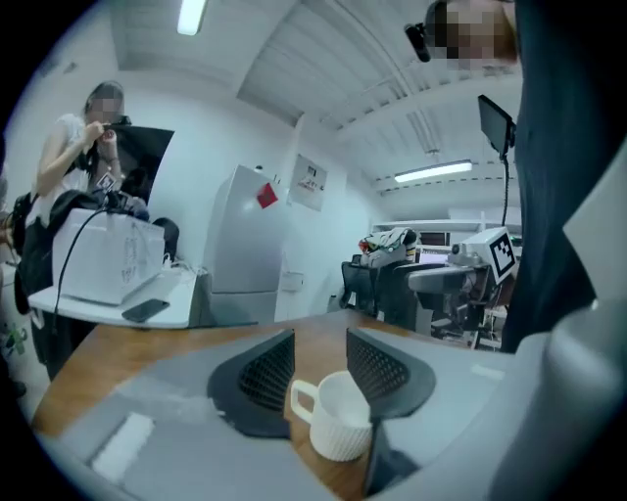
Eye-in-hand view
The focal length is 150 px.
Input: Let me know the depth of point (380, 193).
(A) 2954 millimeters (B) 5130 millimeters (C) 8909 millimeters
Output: A
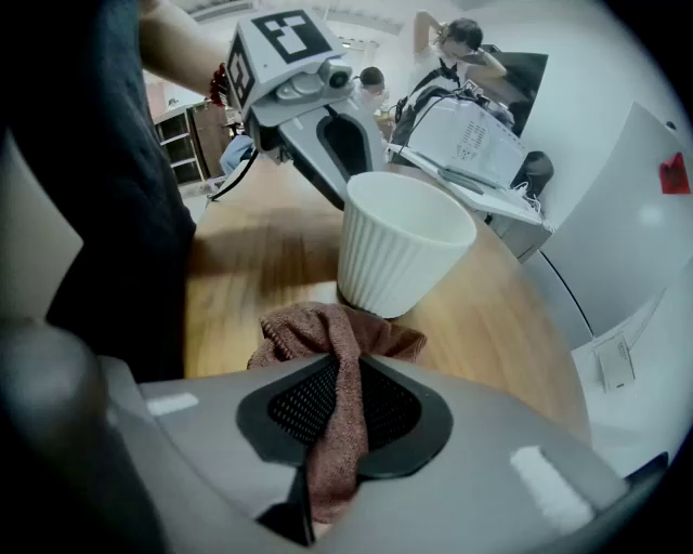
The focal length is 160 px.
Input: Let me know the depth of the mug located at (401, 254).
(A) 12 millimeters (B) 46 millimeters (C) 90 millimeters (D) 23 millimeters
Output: C
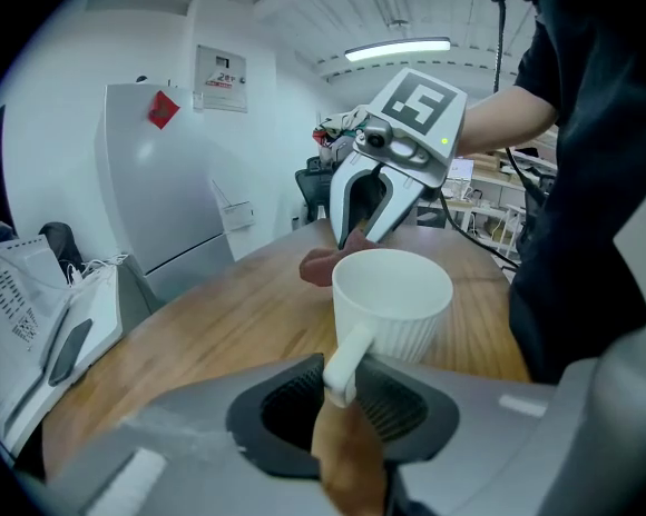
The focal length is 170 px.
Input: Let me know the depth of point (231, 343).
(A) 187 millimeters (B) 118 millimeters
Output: A
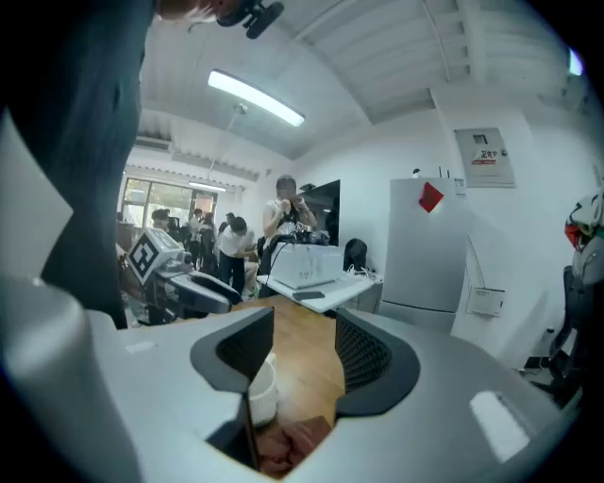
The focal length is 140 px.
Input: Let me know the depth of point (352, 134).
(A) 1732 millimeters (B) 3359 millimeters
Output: A
